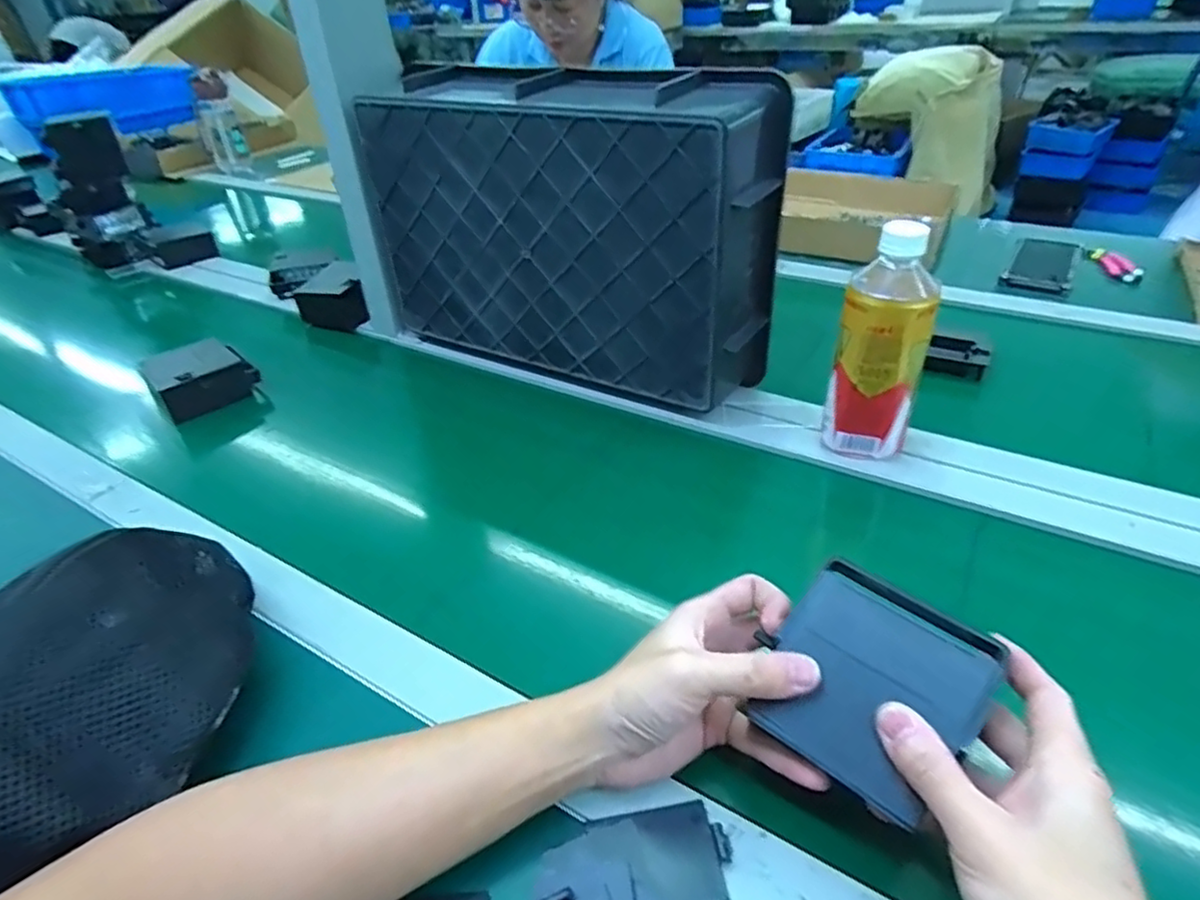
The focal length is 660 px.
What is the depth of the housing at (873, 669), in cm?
31.7
